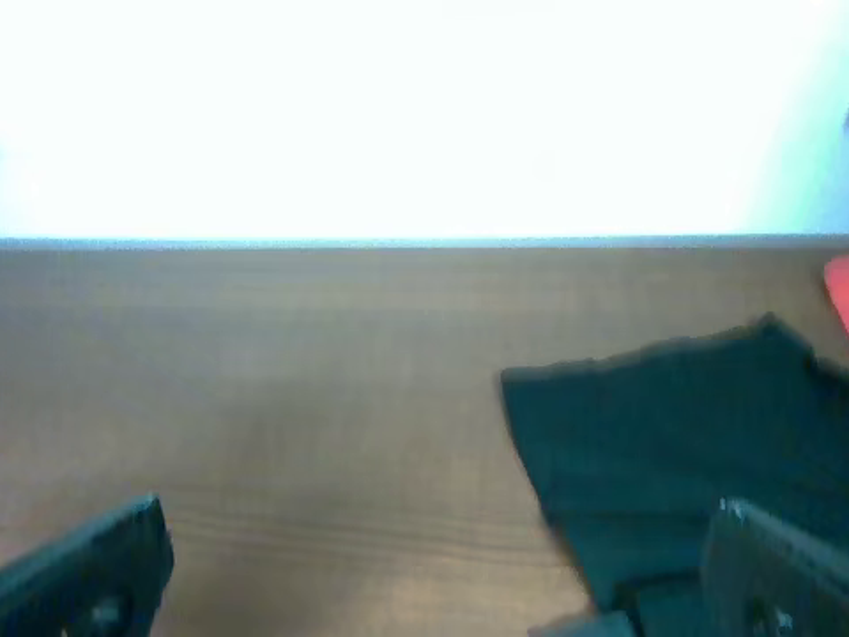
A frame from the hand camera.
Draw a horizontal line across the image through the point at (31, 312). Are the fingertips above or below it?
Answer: below
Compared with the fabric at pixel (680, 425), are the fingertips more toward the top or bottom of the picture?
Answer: bottom
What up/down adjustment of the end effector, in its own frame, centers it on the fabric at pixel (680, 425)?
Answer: 197 millimetres down
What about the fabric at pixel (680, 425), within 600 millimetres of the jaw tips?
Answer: yes
